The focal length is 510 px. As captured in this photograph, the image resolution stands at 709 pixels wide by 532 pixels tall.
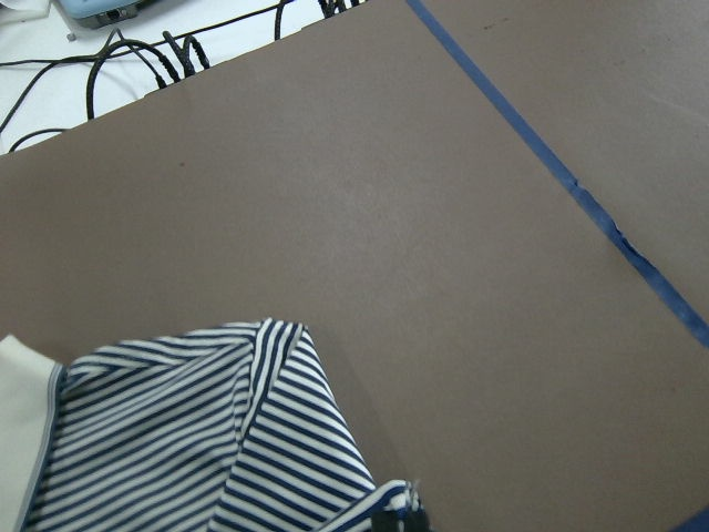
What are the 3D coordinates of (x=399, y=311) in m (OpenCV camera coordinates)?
(0.025, 0.027, 0.291)

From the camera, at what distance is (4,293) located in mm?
317

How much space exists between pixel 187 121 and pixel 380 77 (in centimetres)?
14.5

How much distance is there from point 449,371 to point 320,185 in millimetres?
146

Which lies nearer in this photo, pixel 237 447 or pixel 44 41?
pixel 237 447

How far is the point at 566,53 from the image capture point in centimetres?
37.1

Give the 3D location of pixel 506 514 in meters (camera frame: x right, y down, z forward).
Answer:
(0.071, 0.117, 0.239)

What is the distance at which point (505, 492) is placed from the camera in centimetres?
24.4

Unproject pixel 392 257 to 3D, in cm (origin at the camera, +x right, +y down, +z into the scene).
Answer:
(2.2, -0.4, 30.7)

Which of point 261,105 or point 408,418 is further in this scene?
point 261,105

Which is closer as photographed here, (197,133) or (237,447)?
(237,447)

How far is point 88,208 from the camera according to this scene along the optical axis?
34.3 centimetres

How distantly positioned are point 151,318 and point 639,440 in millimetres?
270

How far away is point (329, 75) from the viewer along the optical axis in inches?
15.05

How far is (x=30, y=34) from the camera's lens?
60.3 centimetres

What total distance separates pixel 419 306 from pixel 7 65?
57.9 cm

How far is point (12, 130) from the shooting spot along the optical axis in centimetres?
53.4

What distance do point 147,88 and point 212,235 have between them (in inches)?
11.74

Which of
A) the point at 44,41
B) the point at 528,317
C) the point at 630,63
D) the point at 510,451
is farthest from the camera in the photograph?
the point at 44,41

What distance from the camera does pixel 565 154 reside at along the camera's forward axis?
331mm

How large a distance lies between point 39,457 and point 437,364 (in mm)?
214

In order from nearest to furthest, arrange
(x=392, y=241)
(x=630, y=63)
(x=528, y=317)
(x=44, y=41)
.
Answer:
(x=528, y=317) → (x=392, y=241) → (x=630, y=63) → (x=44, y=41)

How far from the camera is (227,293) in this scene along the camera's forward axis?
0.306m
